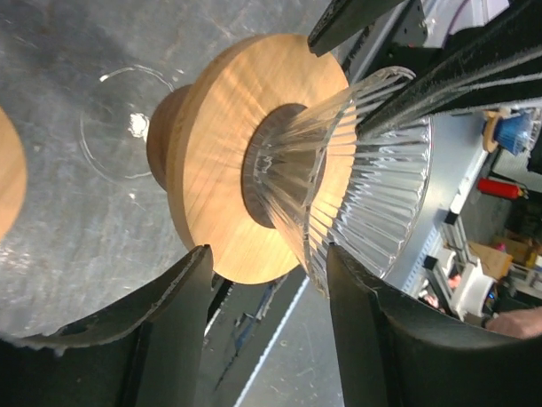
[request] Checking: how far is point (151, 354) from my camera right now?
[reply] approx. 72 millimeters
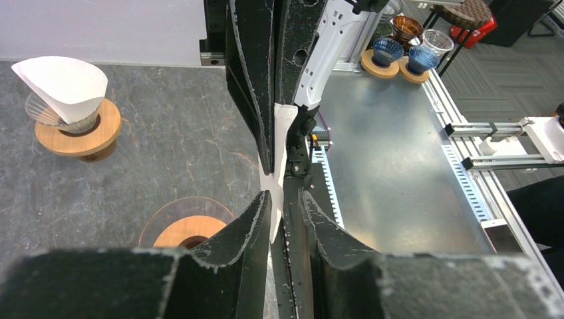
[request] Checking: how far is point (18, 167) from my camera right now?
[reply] approx. 550 millimeters
